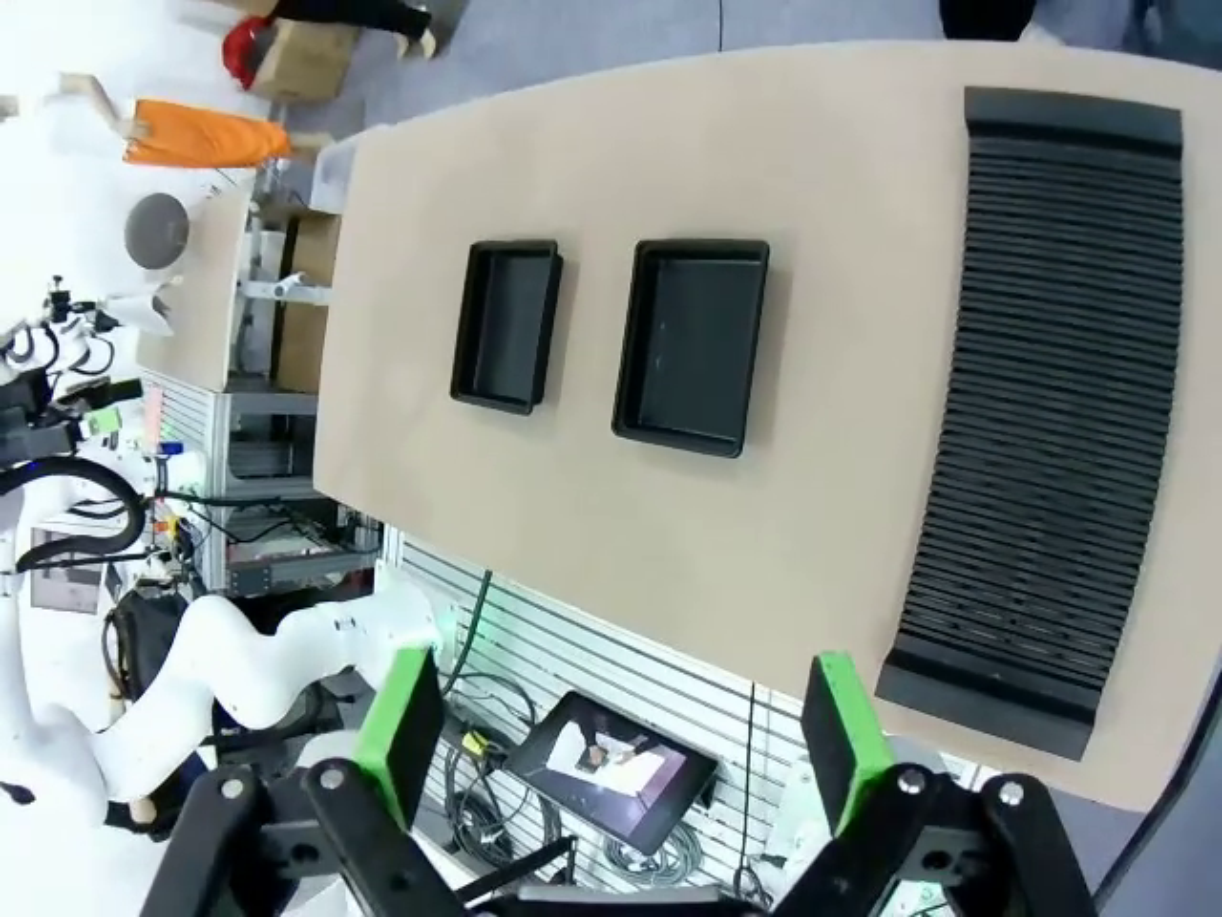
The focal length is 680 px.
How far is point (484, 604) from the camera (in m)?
0.993
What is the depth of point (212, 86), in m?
2.708
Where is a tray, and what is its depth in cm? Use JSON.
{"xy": [697, 287], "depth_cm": 62.3}
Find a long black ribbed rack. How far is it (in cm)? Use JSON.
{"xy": [1066, 335], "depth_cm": 41.1}
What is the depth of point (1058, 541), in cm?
42.3
